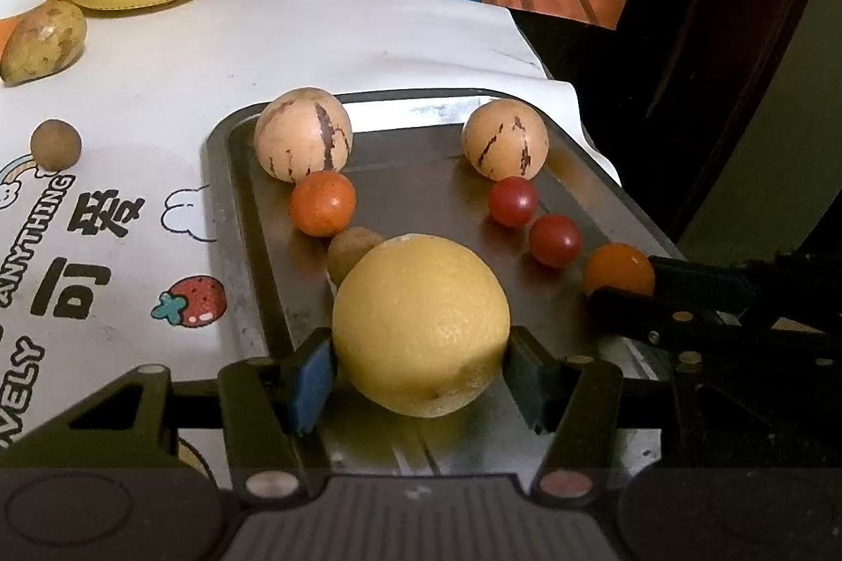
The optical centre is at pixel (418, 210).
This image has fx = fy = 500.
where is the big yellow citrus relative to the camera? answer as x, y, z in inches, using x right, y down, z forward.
(0.0, 1.1, 5.0)

